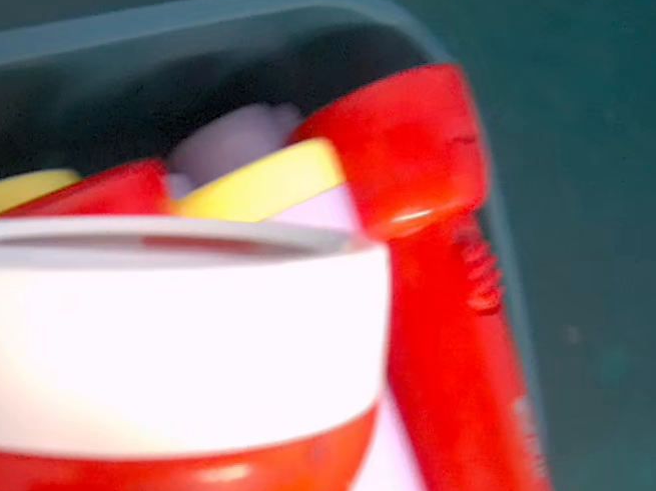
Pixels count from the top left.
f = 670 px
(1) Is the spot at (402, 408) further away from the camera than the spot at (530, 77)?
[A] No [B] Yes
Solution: [A]
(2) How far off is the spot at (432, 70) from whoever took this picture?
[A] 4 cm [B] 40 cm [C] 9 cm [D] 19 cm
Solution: [D]
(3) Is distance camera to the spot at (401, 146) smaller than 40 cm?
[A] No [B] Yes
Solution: [B]
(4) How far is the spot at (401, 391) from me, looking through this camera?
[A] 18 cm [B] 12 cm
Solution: [A]
